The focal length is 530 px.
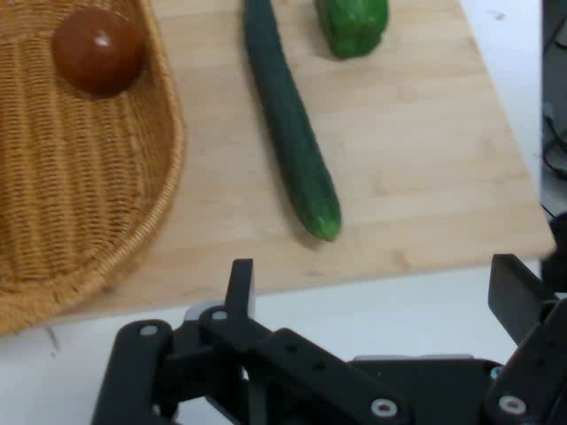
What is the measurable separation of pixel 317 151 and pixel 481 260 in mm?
164

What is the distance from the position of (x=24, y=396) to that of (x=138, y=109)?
0.260m

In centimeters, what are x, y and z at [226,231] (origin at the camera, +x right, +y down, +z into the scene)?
(-4.9, 1.7, 45.6)

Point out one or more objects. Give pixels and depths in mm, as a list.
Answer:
- dark red-brown fruit [97, 50]: 464 mm

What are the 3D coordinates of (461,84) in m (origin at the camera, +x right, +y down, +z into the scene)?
(0.173, -0.125, 0.527)

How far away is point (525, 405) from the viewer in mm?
92

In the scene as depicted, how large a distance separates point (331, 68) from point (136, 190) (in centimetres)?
22.5

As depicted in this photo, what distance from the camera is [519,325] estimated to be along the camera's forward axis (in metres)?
0.161

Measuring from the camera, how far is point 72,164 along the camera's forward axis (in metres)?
0.482

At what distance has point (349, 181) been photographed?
478 mm

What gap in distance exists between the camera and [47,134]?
497mm

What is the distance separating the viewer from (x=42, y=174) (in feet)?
1.562

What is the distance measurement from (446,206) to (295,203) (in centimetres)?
13.5

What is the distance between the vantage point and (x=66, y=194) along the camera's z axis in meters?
0.469

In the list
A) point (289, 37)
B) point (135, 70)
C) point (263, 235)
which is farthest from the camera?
point (289, 37)

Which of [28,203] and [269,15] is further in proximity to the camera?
[269,15]

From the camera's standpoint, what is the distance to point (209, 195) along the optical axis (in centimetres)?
47.1

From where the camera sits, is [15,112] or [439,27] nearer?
[15,112]
